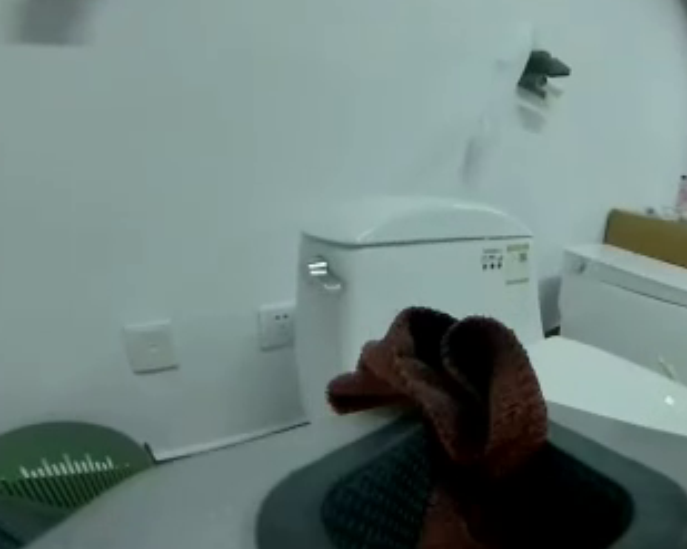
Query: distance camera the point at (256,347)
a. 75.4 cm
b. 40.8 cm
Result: a.
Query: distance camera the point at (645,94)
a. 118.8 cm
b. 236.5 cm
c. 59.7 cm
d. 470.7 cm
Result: a.
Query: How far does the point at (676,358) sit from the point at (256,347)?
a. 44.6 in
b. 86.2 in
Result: a.
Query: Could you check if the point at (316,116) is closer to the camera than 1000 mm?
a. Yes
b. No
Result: a.
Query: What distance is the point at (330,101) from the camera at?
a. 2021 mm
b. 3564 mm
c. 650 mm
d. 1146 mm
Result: c.
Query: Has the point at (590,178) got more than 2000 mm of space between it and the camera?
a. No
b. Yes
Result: a.
